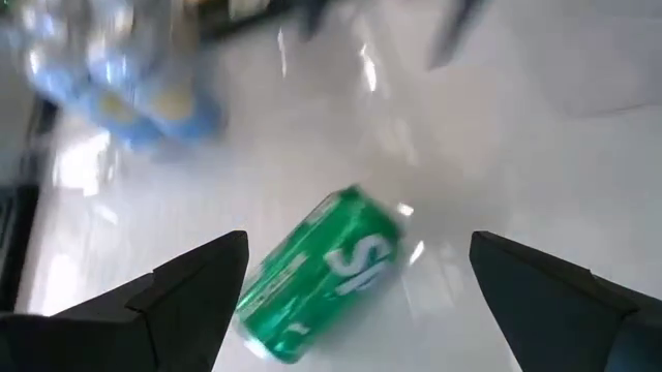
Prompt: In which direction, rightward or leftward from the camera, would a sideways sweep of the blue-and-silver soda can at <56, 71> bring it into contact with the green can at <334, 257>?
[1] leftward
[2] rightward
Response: 2

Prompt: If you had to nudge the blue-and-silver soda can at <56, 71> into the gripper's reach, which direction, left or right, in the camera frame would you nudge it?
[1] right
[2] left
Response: 1

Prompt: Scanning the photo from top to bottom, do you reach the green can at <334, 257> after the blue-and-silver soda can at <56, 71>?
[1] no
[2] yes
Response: 2

